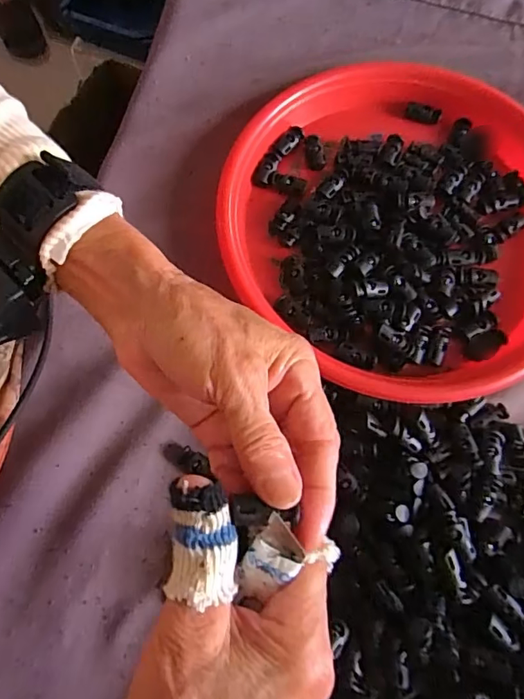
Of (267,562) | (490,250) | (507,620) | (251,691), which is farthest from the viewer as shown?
(490,250)

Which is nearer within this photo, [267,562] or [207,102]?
[267,562]

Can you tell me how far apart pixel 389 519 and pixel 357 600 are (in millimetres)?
49

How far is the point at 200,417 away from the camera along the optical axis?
0.24m

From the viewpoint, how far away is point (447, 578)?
29.7 cm

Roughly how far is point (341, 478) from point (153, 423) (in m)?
0.13

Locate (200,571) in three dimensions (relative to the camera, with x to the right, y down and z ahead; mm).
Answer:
(-24, 79, 183)

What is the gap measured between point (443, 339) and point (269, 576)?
21.6 cm

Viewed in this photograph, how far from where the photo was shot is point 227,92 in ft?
1.27

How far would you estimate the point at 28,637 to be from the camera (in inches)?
11.96

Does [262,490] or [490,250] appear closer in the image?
[262,490]

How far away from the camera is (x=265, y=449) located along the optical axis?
0.20m

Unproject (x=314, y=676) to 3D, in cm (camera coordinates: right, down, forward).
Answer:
(1.6, 11.1, 18.4)

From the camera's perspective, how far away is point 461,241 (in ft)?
1.20

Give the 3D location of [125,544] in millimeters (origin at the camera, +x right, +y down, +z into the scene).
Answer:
(-90, 122, 318)

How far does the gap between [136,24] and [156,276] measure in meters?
0.70

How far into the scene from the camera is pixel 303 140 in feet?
1.24

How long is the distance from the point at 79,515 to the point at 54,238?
18.4cm

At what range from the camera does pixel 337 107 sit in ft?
1.28

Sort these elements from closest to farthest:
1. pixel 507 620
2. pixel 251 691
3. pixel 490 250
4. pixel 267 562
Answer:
pixel 251 691 < pixel 267 562 < pixel 507 620 < pixel 490 250

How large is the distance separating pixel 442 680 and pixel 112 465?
0.723 feet

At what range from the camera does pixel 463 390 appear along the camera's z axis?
0.33 meters

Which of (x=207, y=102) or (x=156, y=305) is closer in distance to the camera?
(x=156, y=305)
